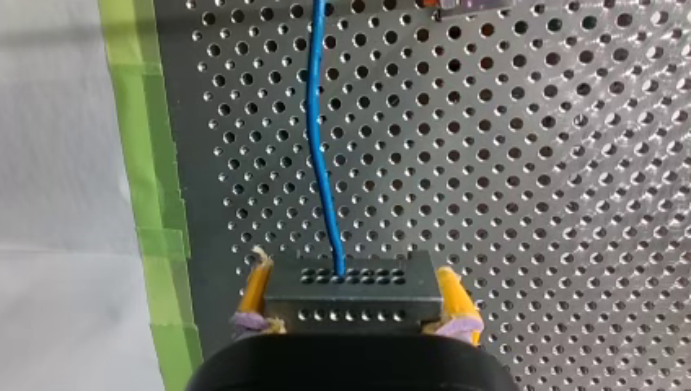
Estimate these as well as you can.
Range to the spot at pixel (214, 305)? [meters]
0.42 meters
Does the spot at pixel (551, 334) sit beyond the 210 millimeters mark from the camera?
Yes
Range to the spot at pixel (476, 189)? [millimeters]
349 millimeters
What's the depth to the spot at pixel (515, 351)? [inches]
15 inches
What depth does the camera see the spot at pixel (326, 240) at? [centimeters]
38 centimeters
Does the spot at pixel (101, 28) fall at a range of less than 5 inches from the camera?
No
